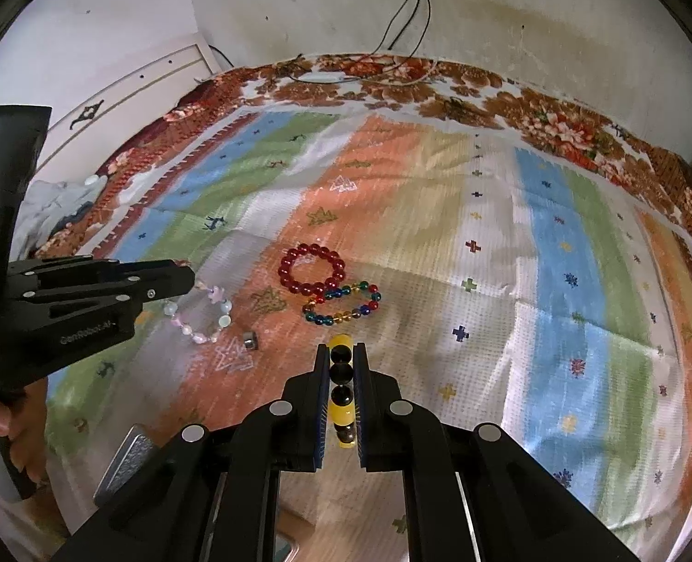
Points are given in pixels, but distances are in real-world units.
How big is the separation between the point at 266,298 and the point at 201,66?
1.178 metres

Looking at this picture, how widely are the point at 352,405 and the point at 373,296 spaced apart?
0.172m

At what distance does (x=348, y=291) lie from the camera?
0.934 feet

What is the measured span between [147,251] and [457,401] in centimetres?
43.4

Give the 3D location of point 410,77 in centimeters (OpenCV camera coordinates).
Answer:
(19.1, -60.2, 66.3)

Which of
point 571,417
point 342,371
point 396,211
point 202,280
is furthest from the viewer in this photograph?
point 396,211

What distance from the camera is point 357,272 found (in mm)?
299

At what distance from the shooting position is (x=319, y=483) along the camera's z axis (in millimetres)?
177

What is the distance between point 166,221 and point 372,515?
1.524 ft

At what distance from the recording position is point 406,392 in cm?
22.1

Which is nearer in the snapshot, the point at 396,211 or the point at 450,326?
the point at 450,326

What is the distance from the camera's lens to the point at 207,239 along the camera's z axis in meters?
0.345

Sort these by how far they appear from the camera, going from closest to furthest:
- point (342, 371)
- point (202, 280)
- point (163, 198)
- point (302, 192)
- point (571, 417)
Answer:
point (342, 371) < point (571, 417) < point (202, 280) < point (302, 192) < point (163, 198)

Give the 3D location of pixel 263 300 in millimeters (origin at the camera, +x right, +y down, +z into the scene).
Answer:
(-85, 20, 284)

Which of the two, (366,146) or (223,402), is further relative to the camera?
(366,146)

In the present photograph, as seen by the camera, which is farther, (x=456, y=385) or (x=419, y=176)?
(x=419, y=176)

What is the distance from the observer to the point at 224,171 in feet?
1.479

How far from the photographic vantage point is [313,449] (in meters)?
0.064

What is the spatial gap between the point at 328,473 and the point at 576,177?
2.140 feet

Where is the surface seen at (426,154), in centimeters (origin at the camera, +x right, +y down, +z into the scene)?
(13.7, -21.7, 43.9)

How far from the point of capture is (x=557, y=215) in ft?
1.118

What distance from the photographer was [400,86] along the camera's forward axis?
2.100 ft

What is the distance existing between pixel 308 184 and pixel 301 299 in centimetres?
20.1
